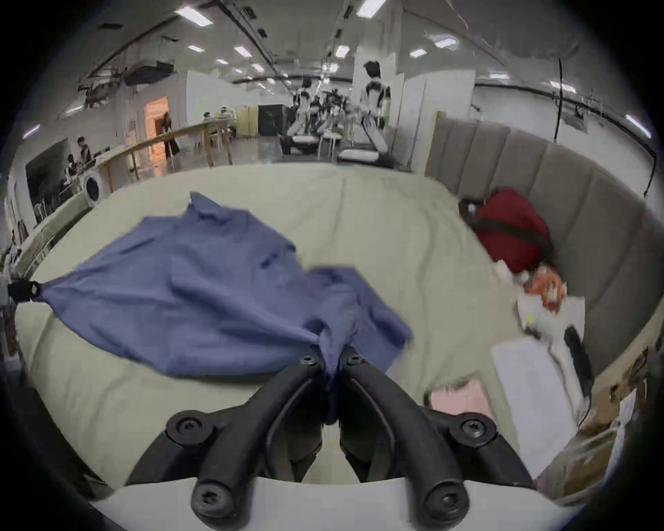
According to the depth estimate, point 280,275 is 25cm from the camera.
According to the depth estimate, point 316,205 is 46cm from the camera.
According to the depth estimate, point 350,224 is 40cm from the camera.
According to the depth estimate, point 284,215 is 41cm from the camera.
